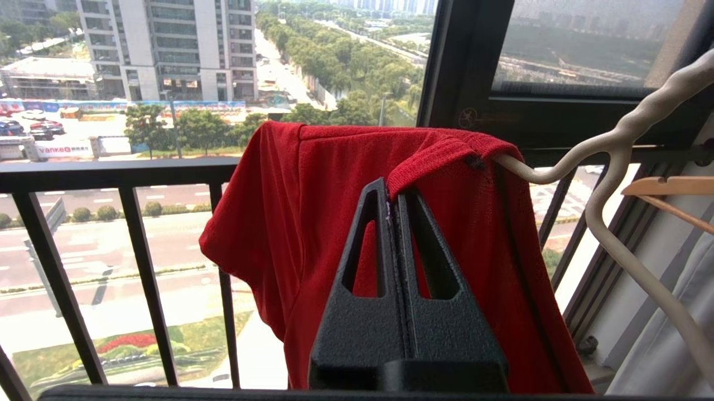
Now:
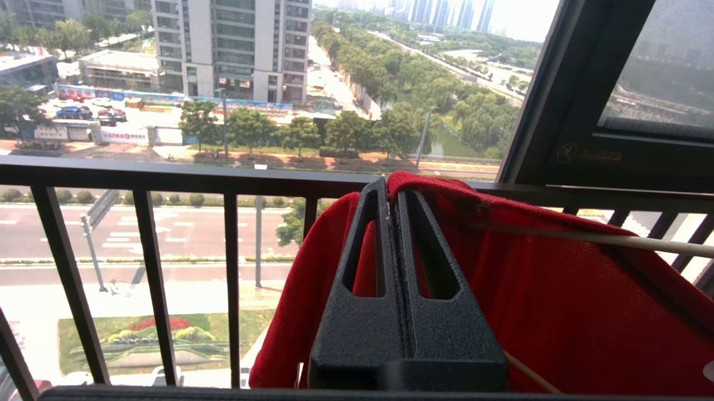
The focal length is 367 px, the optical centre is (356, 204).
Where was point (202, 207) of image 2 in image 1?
[161, 216]
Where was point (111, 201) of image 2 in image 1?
[60, 218]
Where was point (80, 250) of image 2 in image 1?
[28, 276]
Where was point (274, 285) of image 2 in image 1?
[244, 288]
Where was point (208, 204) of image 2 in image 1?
[166, 212]
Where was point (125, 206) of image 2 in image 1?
[74, 224]
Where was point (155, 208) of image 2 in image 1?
[110, 222]
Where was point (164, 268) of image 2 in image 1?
[127, 285]
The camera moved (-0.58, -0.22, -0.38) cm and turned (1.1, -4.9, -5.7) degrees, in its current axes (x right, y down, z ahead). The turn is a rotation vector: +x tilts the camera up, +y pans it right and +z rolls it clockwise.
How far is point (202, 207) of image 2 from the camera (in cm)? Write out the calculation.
Match in image 1: (161, 216)
Lens distortion: small
Without the rotation = (161, 216) rotated by (-1.1, 4.9, 5.7) degrees = (199, 205)
Parallax in x = 199 − 202 = -3 px, too small to triangulate
Depth ≈ 67.4 cm
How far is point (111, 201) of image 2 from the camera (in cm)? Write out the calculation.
Match in image 1: (60, 218)
Lens distortion: small
Without the rotation = (60, 218) rotated by (-1.1, 4.9, 5.7) degrees = (108, 198)
Parallax in x = 108 − 111 = -3 px, too small to triangulate
Depth ≈ 64.7 cm
